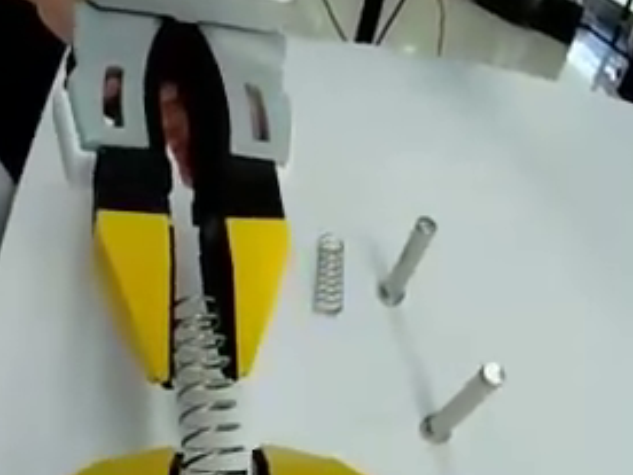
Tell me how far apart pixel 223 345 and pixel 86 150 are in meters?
0.071

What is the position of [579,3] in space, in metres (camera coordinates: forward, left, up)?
(4.068, -2.857, 2.318)

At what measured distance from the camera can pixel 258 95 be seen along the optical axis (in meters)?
0.166

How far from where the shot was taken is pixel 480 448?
0.226 meters

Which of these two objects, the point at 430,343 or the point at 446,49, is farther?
the point at 446,49

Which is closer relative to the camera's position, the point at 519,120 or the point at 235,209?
the point at 235,209

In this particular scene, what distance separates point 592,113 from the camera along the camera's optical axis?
0.659 m

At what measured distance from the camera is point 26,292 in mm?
224

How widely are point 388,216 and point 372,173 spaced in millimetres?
50

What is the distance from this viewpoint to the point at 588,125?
61.5 cm

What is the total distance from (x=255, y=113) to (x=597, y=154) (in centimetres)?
54.5

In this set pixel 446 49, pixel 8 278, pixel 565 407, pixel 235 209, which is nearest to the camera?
pixel 235 209

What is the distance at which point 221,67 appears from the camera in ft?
0.533

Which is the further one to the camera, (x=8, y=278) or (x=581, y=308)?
(x=581, y=308)

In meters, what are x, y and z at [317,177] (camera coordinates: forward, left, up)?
(0.356, -0.001, 0.044)

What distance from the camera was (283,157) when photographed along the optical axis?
6.41 inches

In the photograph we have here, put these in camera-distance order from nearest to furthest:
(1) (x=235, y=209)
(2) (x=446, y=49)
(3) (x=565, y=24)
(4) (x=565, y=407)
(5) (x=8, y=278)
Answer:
1. (1) (x=235, y=209)
2. (5) (x=8, y=278)
3. (4) (x=565, y=407)
4. (2) (x=446, y=49)
5. (3) (x=565, y=24)

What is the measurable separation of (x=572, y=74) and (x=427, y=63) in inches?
154.55

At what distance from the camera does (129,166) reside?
0.134m

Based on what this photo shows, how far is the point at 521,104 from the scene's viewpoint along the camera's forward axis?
582 millimetres

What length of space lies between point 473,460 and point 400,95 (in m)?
0.381

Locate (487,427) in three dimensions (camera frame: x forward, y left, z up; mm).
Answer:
(235, -96, -99)

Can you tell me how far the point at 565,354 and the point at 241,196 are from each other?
0.827 ft
